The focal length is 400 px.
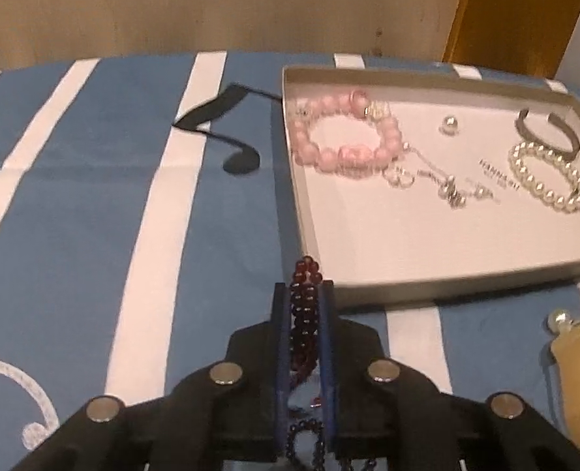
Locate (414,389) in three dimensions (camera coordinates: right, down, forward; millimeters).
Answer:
(24, 31, 73)

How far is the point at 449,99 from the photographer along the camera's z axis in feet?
1.021

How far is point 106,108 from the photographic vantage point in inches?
11.35

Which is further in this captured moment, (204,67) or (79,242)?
(204,67)

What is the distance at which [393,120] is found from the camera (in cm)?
27.6

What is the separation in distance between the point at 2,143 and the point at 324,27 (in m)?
0.334

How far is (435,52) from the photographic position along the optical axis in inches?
15.93

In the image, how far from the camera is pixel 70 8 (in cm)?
33.4

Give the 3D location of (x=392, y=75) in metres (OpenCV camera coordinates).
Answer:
(0.082, -0.127, 0.295)

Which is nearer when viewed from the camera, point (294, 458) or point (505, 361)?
point (294, 458)

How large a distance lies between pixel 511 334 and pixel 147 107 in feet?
0.972

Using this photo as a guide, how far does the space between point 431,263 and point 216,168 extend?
14.4cm

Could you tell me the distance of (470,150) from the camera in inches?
10.97

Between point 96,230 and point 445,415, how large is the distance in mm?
209

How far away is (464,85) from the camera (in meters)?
0.305

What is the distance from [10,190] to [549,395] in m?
0.352

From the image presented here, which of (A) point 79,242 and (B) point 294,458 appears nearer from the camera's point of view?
(B) point 294,458

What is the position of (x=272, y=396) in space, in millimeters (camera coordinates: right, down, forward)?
(-4, 33, 77)

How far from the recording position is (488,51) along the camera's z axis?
1.254ft

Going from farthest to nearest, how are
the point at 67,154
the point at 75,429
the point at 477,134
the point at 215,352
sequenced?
the point at 477,134, the point at 67,154, the point at 215,352, the point at 75,429

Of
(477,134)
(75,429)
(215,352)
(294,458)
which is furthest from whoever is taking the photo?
(477,134)

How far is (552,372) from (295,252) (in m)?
0.157

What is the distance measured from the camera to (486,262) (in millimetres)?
216
